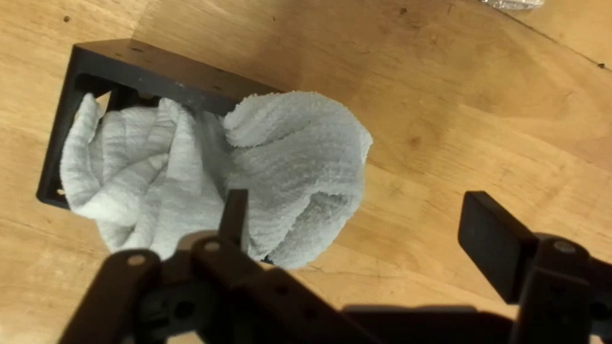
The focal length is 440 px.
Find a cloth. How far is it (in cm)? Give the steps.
Location: (272, 172)
Edge pixels: (60, 160), (363, 186)
Apparent span = √((363 − 60)² + (186 − 160)²) = 304 px
Real span ≈ 14.4 cm
Distance = focal length × real span / apparent span = 440 × 14.4 / 304 = 20.8 cm
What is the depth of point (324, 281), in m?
0.396
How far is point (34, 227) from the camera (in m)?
0.352
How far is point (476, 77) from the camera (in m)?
0.363
